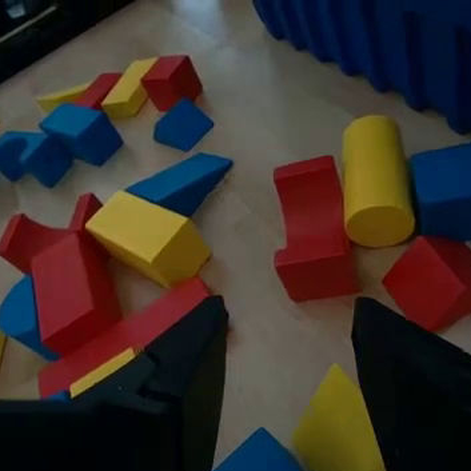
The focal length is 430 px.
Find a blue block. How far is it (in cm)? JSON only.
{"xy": [456, 186], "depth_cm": 17.1}
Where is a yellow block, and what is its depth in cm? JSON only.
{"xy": [376, 199], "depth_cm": 18.1}
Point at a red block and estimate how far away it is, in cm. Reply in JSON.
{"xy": [439, 282], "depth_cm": 16.3}
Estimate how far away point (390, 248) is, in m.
0.198
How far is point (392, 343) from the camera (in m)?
0.081
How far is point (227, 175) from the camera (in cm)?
27.1
